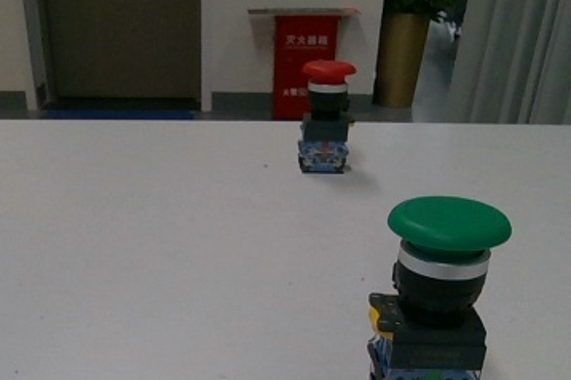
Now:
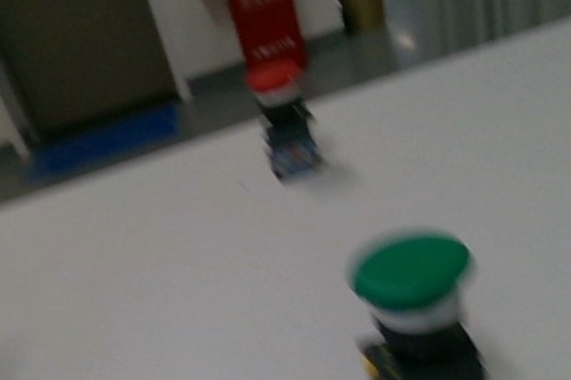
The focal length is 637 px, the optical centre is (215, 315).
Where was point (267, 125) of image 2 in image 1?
[307, 116]
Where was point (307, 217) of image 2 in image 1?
[322, 207]
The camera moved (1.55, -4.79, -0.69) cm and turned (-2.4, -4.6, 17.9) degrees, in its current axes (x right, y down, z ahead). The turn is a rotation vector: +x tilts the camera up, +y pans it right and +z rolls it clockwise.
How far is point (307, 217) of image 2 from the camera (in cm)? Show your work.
In image 1: (322, 207)
Lens distortion: small
Without the rotation = (322, 207) rotated by (2.4, 4.6, -17.9) degrees = (332, 141)
Disparity in y = 141 - 217 = -76 px
Pixels from centre = 141 - 315 = -174 px
Depth = (focal length × move down - pixels from centre × move ahead) / disparity = (637 × (-4.79) - (-174) × (-0.69)) / (-76) = (-3051.23 - 120.06) / (-76) = -3171.29 / (-76) = 41.7 cm
